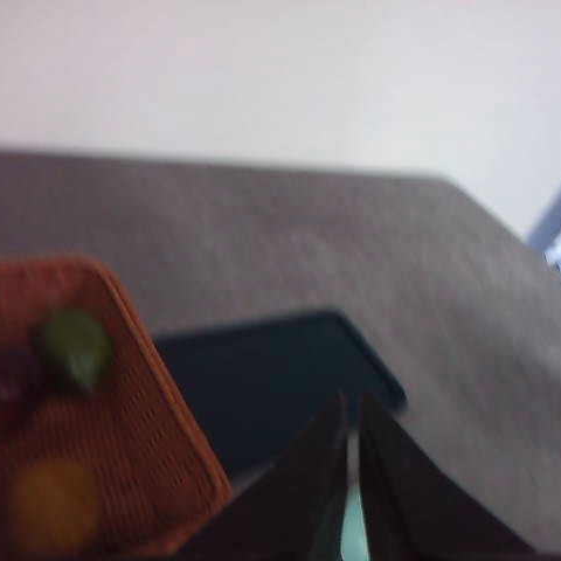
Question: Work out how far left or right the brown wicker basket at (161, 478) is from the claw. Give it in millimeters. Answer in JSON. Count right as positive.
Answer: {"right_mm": -144}

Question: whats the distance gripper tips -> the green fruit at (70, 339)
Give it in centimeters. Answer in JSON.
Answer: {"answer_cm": 36.7}

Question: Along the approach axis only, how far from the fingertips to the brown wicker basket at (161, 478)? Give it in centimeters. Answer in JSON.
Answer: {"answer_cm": 21.6}

